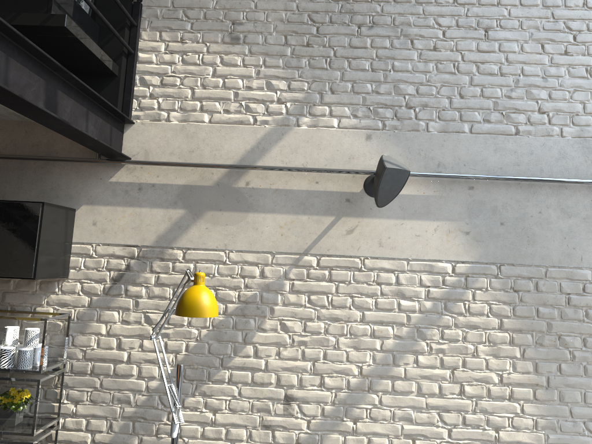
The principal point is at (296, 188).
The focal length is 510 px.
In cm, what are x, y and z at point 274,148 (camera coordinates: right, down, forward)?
(-13, -25, 318)

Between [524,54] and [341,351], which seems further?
[524,54]

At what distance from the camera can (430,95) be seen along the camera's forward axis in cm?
320

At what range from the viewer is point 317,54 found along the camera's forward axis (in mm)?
3263

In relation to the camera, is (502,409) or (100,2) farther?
(100,2)

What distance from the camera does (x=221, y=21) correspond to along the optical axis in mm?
3319

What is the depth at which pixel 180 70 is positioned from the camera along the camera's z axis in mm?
3279

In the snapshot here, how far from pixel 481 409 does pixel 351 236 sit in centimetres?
122

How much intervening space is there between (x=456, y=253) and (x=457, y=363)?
635 millimetres

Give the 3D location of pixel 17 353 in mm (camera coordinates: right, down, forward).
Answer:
(-1558, 921, 2858)

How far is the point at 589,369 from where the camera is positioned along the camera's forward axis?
2936 millimetres

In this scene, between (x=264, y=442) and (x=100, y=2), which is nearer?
(x=264, y=442)

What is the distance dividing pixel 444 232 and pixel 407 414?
3.53 feet

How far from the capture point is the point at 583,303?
2.99 metres

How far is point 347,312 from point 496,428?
3.47 feet

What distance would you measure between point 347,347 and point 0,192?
2.34 metres

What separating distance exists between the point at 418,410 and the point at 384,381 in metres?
0.25

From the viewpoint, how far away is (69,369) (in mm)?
3043

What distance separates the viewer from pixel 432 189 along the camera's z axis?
3.11 m

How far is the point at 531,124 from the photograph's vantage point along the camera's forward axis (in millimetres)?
3161

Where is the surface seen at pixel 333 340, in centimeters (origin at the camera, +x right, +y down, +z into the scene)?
(22, 89, 301)
